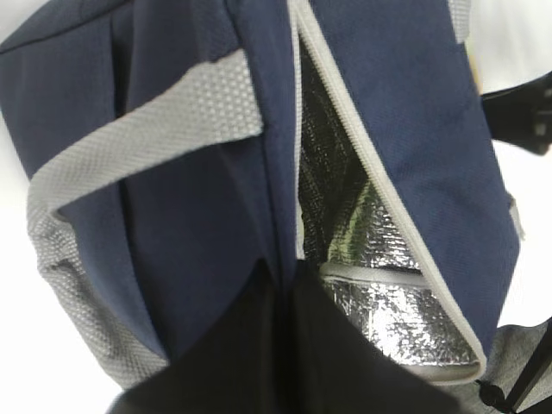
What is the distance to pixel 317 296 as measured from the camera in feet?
0.31

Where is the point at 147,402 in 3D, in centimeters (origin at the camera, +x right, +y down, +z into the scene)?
(-1.6, 2.7, 5.4)

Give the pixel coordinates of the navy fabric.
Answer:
[208,198]

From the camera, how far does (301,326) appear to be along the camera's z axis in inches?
3.29

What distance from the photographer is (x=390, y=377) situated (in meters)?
0.07

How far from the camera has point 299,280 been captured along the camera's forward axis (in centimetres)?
10.2

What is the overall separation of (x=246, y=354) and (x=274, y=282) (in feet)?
0.10

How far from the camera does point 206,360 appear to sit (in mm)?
68

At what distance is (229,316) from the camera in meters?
0.09

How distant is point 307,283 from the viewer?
101mm

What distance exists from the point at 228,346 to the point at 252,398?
0.060 ft

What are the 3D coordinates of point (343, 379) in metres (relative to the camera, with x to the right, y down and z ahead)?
(0.010, 0.028, 0.063)

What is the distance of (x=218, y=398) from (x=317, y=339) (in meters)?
0.03

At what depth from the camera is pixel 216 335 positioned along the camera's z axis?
0.254ft

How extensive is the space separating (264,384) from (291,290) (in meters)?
0.04
